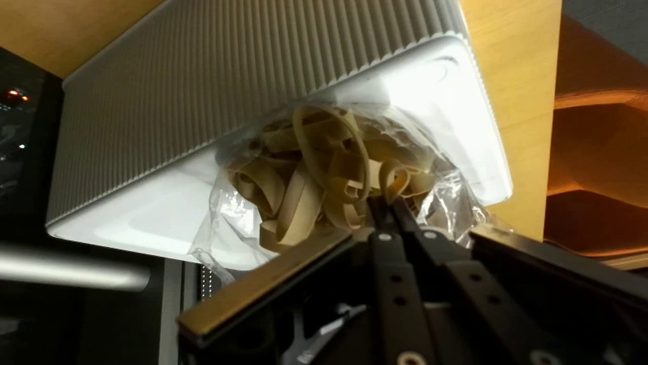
1. Taking depth into account, what's the distance between the spot at pixel column 449, row 57 and the spot at pixel column 360, row 343 (centimetres)? Reply in plain English.
Somewhere around 14.7 cm.
2. What's farther from the viewpoint: the spot at pixel column 179, row 57 or the spot at pixel column 360, row 343? Reply in plain English.
The spot at pixel column 179, row 57 is further away.
3. How far does the camera sit from the spot at pixel column 184, row 239 (centimetres)? Reply in plain English.
The spot at pixel column 184, row 239 sits about 39.2 cm away.
4. Give me the depth of the spot at pixel column 449, row 57. (Unit: centimetres) Reply in plain English.
It's about 18.0 cm away.
